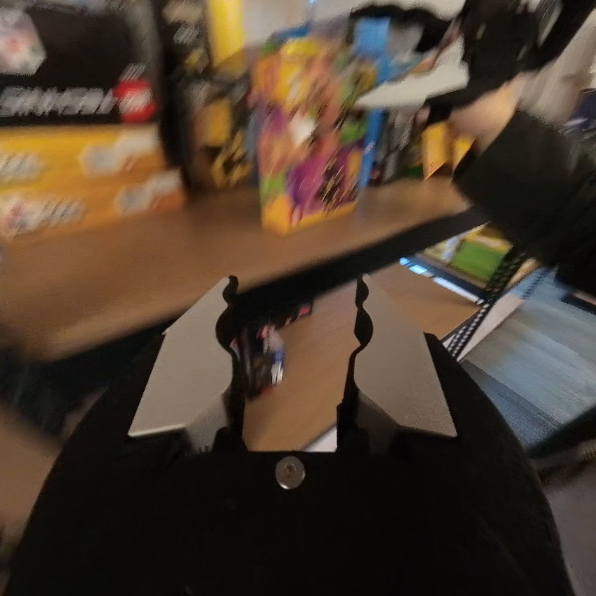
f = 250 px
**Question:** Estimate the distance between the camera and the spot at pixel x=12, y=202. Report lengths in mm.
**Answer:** Its depth is about 251 mm.

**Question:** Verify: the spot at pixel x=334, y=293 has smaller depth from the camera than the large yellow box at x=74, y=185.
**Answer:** No.

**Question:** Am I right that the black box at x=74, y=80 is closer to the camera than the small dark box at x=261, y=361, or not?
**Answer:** Yes.

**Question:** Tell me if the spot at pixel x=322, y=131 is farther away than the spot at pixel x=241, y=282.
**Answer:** Yes.

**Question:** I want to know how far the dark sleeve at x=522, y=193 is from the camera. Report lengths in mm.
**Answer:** Roughly 300 mm.

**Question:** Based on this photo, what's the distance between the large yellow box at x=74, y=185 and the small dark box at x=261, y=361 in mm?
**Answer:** That's roughly 450 mm.

